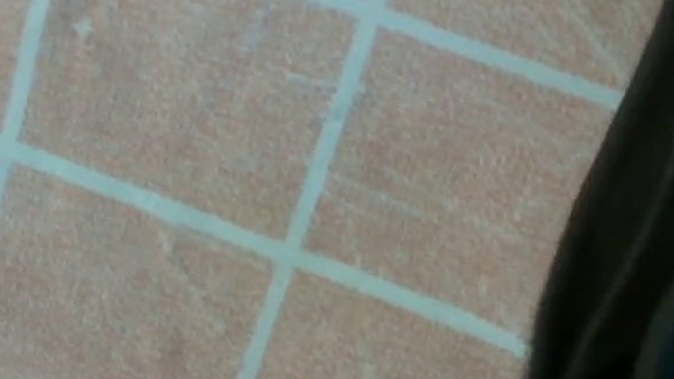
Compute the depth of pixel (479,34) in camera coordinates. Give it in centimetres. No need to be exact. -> 15
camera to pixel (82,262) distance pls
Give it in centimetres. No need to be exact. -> 17
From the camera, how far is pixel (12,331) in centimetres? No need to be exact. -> 17
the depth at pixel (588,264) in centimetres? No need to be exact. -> 16
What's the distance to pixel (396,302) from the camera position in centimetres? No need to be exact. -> 16
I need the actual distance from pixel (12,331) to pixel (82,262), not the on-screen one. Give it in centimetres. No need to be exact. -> 2
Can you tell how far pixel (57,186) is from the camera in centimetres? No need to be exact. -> 16
